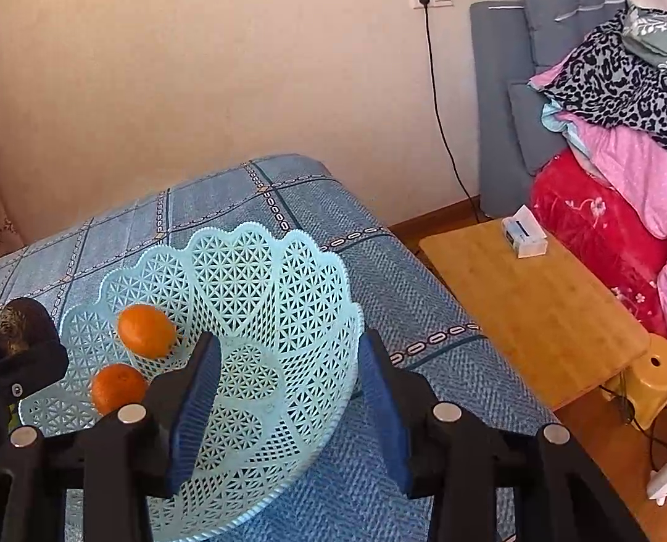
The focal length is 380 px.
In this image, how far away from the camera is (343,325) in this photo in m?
0.192

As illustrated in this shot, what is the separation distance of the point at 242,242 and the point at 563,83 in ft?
4.062

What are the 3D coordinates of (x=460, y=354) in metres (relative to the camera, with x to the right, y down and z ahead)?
(0.078, 0.051, 0.219)

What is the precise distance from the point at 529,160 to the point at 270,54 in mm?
942

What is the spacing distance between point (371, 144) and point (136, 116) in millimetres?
773

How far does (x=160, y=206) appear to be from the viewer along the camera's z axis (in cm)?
44.4

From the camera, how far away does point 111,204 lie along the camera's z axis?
104.1 cm

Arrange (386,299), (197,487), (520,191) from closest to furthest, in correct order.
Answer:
(197,487), (386,299), (520,191)

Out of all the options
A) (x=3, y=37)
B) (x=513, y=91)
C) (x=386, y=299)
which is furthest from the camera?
(x=513, y=91)

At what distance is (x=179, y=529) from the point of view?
120 mm

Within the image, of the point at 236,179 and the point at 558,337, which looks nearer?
the point at 236,179

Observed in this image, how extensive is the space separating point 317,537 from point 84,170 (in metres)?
1.177

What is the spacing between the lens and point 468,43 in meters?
1.144

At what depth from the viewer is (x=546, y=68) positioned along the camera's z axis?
1.061 metres

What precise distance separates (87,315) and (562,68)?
141.2 centimetres

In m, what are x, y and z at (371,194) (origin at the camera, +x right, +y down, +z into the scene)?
(0.142, -0.278, 1.363)

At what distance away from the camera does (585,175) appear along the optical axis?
0.990m

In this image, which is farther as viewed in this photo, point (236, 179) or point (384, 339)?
point (236, 179)

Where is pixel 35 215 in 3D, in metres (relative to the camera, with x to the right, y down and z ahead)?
(-0.966, -0.167, 0.949)

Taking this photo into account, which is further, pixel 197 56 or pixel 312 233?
pixel 197 56

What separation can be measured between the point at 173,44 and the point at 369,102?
65.1 cm

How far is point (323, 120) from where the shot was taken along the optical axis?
114.7cm

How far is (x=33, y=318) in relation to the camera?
0.130 meters
